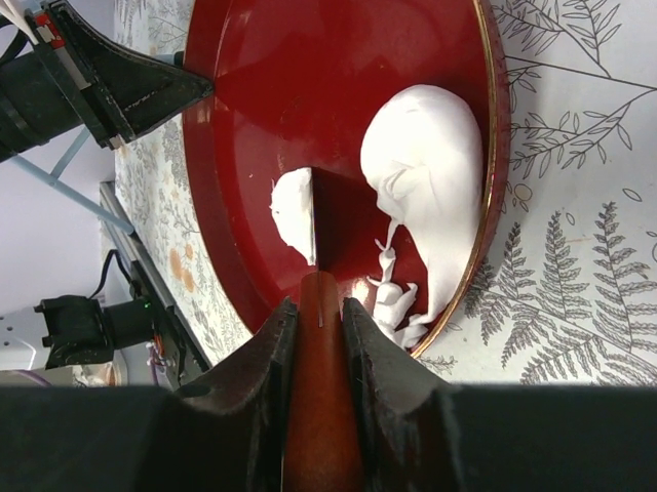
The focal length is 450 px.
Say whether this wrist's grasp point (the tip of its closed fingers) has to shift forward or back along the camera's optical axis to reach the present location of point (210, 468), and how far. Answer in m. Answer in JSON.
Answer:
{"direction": "back", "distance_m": 0.104}

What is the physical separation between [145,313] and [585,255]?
58.1 centimetres

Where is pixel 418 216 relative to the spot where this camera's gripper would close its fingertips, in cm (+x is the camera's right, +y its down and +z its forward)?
(4.4, -3.4, 5.8)

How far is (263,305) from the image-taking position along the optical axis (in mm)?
368

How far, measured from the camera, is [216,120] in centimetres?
37.9

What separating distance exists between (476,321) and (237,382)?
166 millimetres

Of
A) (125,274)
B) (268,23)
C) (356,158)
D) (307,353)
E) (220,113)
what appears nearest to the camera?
(307,353)

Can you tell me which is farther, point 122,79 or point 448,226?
point 122,79

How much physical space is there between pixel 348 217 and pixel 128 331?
456 millimetres

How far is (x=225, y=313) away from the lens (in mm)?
453

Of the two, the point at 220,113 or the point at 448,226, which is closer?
the point at 448,226

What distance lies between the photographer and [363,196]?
0.259 m

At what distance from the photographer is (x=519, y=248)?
193mm

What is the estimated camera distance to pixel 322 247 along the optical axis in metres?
0.297

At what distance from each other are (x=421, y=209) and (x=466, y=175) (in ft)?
0.091

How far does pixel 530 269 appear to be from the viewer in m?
0.191

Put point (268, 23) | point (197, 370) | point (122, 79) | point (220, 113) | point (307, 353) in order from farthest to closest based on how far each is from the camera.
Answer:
1. point (197, 370)
2. point (220, 113)
3. point (122, 79)
4. point (268, 23)
5. point (307, 353)

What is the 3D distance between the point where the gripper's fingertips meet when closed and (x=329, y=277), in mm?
15

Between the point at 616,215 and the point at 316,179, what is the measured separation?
175 millimetres

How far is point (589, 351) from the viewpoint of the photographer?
17.7 centimetres

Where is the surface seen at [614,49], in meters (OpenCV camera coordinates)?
(0.099, -0.068, 0.154)

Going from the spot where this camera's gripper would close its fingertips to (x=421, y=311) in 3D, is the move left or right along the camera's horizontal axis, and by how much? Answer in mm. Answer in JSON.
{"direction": "right", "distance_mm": 51}

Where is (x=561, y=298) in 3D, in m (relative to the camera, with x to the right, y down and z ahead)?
(0.096, 0.022, 0.183)

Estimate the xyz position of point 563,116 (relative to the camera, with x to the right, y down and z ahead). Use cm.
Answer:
(9.0, -5.0, 17.1)

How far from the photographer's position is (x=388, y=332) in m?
0.244

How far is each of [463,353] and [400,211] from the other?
0.263 ft

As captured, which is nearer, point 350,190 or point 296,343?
point 296,343
